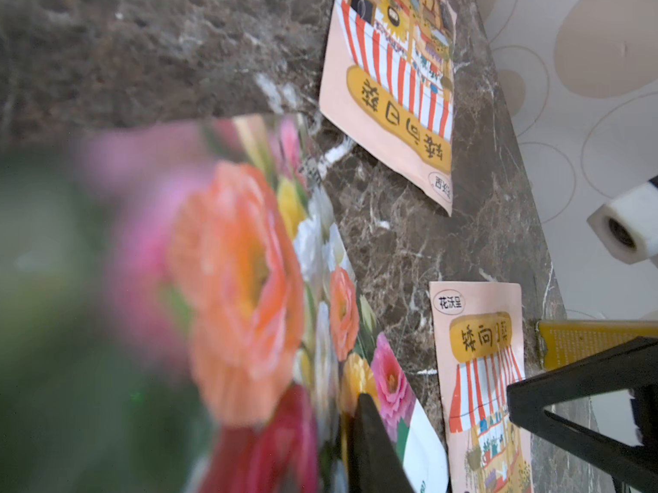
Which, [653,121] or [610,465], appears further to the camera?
[653,121]

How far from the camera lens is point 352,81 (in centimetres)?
14.1

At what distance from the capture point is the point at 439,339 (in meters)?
0.16

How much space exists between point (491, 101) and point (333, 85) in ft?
0.72

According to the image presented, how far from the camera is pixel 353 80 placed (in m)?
0.14

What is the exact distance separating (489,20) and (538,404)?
39.4 cm

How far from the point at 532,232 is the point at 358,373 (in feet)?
0.92

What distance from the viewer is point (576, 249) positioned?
368 mm

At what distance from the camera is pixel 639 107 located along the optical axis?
29.2cm

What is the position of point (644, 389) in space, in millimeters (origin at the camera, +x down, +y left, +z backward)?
(64, -152, -138)

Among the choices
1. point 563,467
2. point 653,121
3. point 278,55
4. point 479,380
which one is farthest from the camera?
point 653,121

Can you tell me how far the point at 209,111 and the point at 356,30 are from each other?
0.333 ft

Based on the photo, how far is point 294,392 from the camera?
3.42 inches

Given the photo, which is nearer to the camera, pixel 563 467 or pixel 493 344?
pixel 493 344

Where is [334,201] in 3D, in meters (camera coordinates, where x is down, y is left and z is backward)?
(-0.018, -0.003, -0.123)

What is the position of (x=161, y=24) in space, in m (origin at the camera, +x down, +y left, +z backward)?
(-0.063, 0.051, -0.088)

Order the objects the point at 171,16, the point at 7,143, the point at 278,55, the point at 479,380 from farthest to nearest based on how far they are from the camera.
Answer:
the point at 479,380, the point at 278,55, the point at 171,16, the point at 7,143

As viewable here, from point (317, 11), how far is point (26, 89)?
0.12 meters

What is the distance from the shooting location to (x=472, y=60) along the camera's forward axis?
261mm

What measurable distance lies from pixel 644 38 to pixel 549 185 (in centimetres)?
14.7

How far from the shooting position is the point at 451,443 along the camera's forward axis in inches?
5.91

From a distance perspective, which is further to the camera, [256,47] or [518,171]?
[518,171]

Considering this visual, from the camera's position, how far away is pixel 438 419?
148mm
